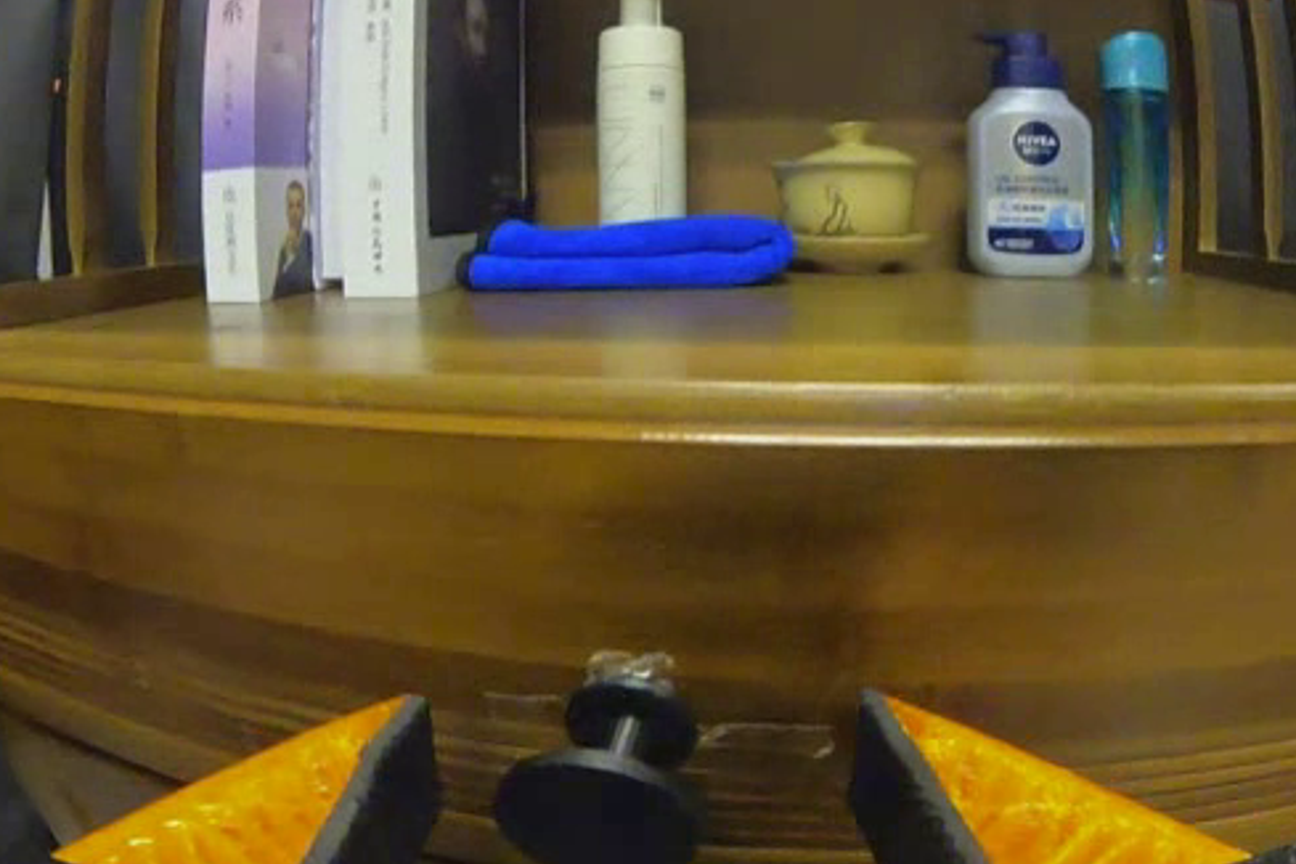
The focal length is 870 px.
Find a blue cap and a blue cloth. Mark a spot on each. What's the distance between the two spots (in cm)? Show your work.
Blue cap: pixel (1133, 54), depth ≈ 35.4 cm
Blue cloth: pixel (685, 253), depth ≈ 35.8 cm
Offset in the image plane ≈ 25.1 cm
Depth offset = 35.8 - 35.4 = 0.4 cm
Straight-line distance = sqrt(offset in the image plane^2 + depth offset^2) = sqrt(25.1^2 + 0.4^2) = 25.1 cm
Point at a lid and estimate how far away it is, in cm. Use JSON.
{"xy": [1026, 67], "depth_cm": 37.1}
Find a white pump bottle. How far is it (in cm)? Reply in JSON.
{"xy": [637, 49], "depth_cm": 39.1}
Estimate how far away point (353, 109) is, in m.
0.327
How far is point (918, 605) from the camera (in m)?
0.165
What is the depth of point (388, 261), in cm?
33.8
